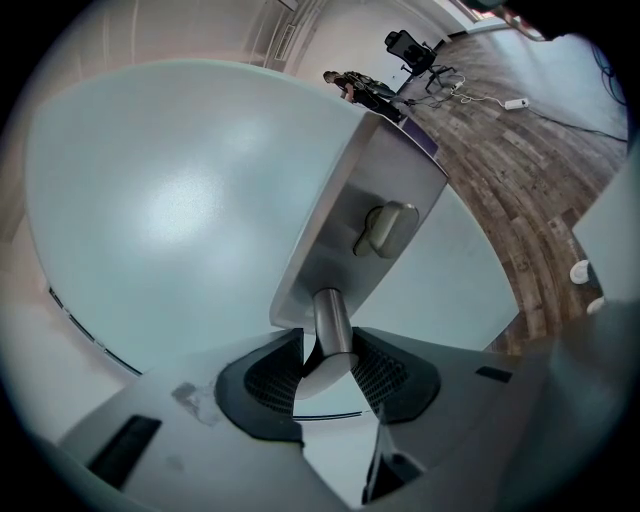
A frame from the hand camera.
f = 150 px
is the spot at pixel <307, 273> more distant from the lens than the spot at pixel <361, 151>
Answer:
yes
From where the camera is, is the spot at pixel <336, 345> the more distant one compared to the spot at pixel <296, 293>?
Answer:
no
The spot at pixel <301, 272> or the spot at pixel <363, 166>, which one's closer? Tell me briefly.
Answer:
The spot at pixel <363, 166> is the nearer one.
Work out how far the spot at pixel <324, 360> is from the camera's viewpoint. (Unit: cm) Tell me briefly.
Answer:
Approximately 7.1 cm.
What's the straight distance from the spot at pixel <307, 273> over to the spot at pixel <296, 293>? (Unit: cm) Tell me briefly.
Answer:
I get 1.7 cm.
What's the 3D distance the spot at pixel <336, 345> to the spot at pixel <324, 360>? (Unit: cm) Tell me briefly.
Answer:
Roughly 1.1 cm in a straight line.
